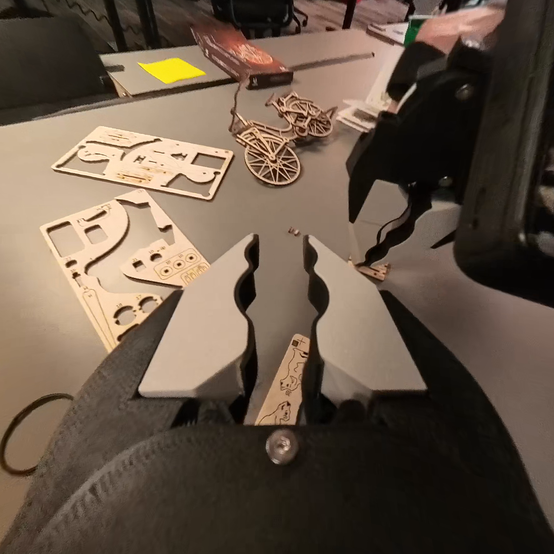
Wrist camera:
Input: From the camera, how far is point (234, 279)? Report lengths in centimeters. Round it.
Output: 10 centimeters
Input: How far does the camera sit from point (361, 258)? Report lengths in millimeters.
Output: 212 millimeters
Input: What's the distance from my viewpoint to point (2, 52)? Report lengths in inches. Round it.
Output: 14 inches
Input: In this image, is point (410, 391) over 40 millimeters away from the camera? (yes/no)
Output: Yes
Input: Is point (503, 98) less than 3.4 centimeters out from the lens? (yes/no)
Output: No
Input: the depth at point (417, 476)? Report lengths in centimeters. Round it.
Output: 5 centimeters
